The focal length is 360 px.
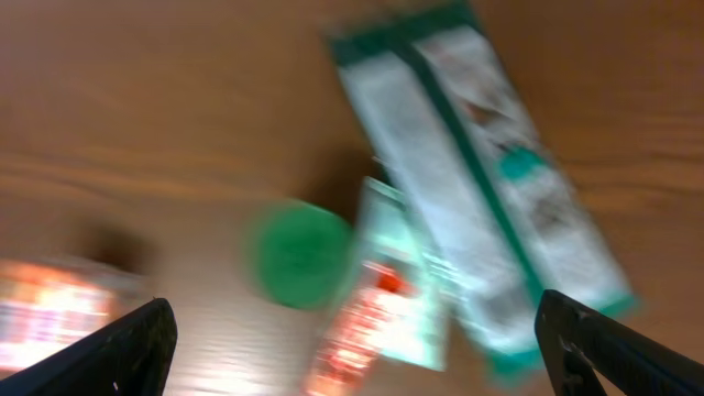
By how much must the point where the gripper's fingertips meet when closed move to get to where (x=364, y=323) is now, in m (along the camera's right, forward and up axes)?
(0.012, 0.179, -0.063)

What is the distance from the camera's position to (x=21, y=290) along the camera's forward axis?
9.91 inches

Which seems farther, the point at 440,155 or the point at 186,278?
the point at 186,278

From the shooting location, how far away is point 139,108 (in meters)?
0.318

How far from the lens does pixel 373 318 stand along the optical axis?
0.273 m

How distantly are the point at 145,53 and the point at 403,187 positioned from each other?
0.262 m

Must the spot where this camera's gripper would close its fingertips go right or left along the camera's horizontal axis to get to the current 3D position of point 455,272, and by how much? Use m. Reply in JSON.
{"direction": "right", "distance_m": 0.081}

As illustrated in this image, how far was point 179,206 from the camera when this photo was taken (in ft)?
1.016

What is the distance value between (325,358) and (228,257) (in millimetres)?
117

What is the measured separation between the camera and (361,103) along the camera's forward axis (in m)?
0.289

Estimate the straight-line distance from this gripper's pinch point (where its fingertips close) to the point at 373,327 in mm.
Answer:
190

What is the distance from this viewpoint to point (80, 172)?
1.029 feet

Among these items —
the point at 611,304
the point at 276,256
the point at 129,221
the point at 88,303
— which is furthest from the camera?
the point at 129,221

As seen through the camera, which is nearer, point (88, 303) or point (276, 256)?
point (276, 256)

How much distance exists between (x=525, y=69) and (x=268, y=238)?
0.264m

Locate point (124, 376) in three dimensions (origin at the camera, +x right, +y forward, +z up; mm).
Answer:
(-49, 78, -40)

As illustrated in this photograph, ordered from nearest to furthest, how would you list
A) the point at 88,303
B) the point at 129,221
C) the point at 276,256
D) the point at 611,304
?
the point at 276,256 → the point at 88,303 → the point at 611,304 → the point at 129,221

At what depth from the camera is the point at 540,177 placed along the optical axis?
0.929 ft

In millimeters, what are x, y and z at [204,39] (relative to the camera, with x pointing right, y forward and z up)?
(-131, 322, 143)

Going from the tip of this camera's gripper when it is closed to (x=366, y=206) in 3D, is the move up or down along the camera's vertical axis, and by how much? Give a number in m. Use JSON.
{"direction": "up", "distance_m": 0.026}

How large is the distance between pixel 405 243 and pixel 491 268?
2.64 inches

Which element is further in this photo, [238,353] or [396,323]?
[238,353]

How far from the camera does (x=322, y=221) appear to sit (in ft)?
0.734

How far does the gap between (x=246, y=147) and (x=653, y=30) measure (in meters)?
0.377

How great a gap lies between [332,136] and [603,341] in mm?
264

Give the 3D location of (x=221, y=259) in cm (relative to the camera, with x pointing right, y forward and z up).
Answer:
(-10.9, 30.5, -5.4)

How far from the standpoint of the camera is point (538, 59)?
0.315 metres
